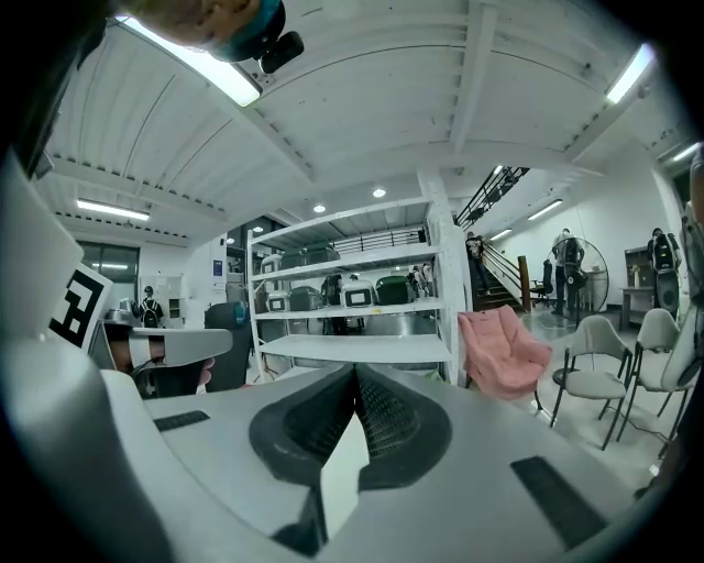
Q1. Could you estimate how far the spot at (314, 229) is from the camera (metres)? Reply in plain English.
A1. Estimated at 1.60 meters.

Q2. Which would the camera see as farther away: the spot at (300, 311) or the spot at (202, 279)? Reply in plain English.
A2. The spot at (202, 279) is deeper.

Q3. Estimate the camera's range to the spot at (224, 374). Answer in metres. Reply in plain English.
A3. I'd estimate 0.81 meters.

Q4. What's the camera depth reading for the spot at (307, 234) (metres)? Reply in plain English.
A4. Depth: 1.74 meters.

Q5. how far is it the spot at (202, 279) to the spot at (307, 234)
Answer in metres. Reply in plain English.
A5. Around 4.04 meters, point to point.

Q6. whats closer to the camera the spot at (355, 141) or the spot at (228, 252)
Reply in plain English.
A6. Pretty sure it's the spot at (355, 141).

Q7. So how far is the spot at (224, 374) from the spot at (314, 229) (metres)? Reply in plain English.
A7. It comes to 1.43 meters.

